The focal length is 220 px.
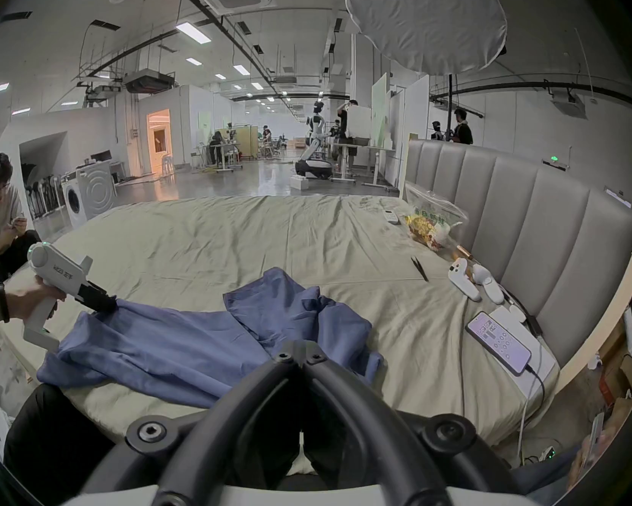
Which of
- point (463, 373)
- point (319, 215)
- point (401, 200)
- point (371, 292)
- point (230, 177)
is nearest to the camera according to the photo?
point (463, 373)

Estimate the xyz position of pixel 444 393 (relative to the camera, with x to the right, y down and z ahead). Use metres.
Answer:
(0.201, 0.214, 0.247)

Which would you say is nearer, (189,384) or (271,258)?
(189,384)

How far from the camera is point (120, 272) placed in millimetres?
443

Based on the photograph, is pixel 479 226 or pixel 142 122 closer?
pixel 479 226

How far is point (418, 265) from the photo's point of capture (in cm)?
56.3

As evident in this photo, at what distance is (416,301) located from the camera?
435 millimetres

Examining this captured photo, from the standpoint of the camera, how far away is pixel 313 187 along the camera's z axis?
11.257 feet

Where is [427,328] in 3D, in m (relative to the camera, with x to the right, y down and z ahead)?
(0.218, 0.144, 0.369)

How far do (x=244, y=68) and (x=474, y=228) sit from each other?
27.001ft

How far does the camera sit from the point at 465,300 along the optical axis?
42.8 centimetres

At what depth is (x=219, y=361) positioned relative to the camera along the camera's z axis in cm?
28.9

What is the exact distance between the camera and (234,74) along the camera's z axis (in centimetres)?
536.3

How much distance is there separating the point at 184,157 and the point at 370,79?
6195 mm

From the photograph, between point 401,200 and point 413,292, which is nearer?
point 413,292

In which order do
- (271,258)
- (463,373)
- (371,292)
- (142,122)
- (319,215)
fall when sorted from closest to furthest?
(463,373), (371,292), (271,258), (319,215), (142,122)

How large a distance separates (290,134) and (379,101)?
12.412 feet

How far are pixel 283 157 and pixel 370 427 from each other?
716.8 centimetres

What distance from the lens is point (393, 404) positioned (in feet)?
0.798

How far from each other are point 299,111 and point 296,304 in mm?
7552

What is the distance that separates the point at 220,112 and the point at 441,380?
27.098ft

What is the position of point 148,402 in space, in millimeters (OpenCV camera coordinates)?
(-237, 221, 196)

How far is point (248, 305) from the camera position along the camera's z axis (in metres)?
0.407
